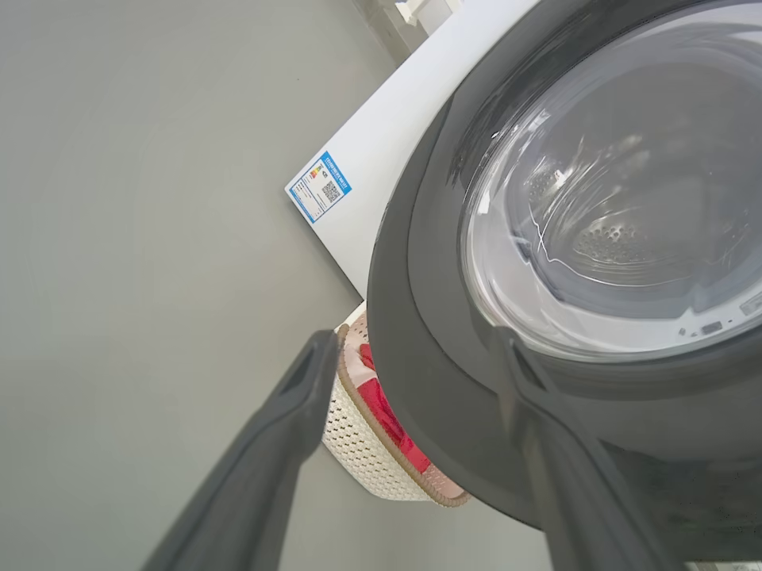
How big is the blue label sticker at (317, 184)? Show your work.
Actual span ≈ 7.2 cm
Edges: (306, 171), (334, 204)
Apparent span = √((334 - 306)² + (204 - 171)²) = 43 px
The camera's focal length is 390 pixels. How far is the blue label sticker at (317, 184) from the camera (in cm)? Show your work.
Depth = focal length × actual span / apparent span = 390 × 7.2 / 43 = 65.3 cm
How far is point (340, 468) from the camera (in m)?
0.542
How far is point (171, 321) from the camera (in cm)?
50.1
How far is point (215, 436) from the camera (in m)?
0.466
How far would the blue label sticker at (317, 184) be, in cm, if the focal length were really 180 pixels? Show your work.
Depth = focal length × actual span / apparent span = 180 × 7.2 / 43 = 30.1 cm
